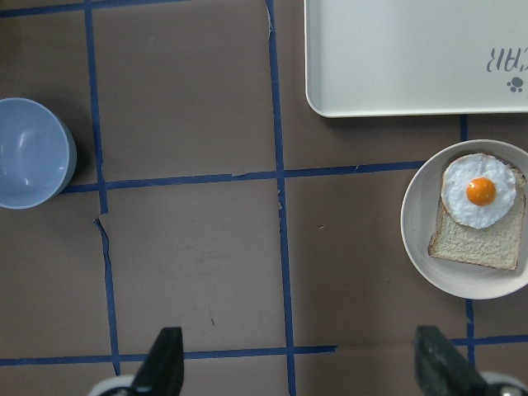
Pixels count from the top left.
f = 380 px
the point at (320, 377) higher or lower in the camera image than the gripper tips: Lower.
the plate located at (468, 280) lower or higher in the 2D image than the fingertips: Higher.
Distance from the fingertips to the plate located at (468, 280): 41.6 cm.
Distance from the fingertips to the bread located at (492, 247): 42.0 cm.
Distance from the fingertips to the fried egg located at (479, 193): 39.4 cm.
